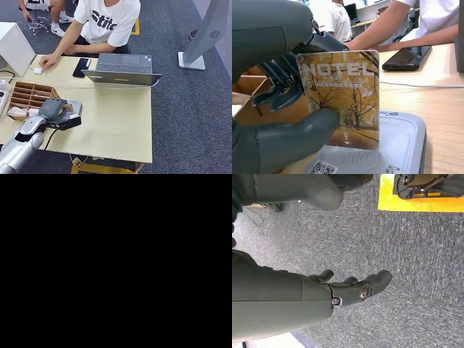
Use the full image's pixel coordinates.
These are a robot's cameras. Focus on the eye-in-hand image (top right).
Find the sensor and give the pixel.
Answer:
[382, 152]

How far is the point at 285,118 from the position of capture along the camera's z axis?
16.3 centimetres

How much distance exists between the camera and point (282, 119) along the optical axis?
0.517 ft

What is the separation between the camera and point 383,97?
0.823 ft

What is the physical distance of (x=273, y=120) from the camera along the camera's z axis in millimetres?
148

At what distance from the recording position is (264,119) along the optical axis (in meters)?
0.140

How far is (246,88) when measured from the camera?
7.59 inches
